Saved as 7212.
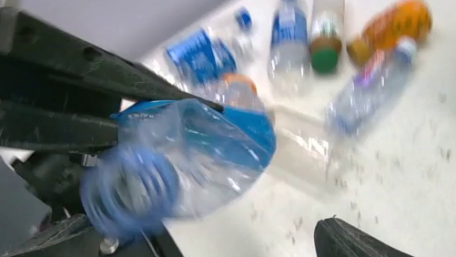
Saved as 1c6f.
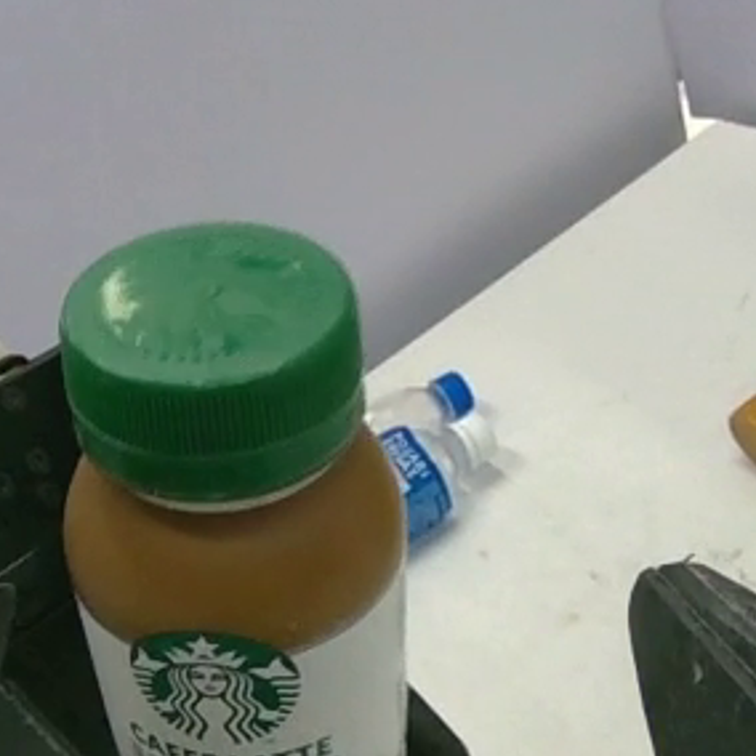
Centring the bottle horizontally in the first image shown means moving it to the left.
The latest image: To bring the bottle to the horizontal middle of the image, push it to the right.
